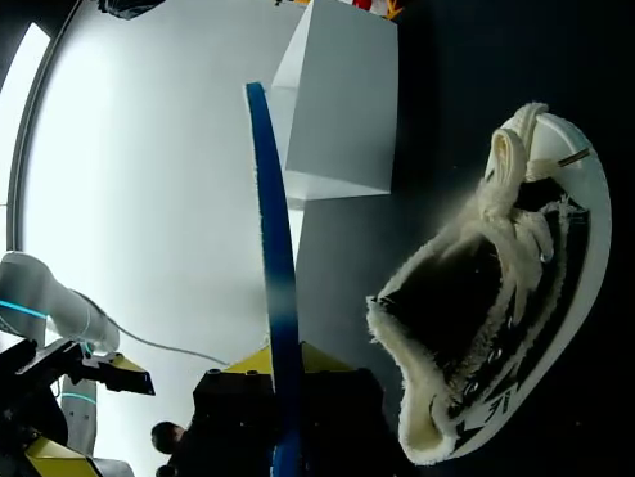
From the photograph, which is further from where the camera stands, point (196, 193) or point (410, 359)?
point (196, 193)

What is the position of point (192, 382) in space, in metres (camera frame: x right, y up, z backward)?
(-0.831, -0.977, -1.511)

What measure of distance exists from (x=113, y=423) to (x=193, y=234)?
1.617m

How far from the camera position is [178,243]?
1423 mm

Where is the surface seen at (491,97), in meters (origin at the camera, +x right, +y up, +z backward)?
(0.161, 0.128, -0.184)

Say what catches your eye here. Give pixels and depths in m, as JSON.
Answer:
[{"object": "white fleece-lined shoe", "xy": [494, 315], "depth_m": 0.093}]

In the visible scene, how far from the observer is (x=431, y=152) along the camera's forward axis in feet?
0.885

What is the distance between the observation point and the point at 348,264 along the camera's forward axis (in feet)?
1.412

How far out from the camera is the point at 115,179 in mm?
1233

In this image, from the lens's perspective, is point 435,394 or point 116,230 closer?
point 435,394

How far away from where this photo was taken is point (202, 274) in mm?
1498

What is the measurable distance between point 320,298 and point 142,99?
156.4 cm

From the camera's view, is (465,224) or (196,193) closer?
(465,224)

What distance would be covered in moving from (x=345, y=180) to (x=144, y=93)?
1.596m

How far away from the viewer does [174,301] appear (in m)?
1.446

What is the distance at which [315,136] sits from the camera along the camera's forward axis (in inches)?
11.73

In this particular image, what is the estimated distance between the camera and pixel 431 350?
96 mm

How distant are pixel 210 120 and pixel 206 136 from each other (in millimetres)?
105
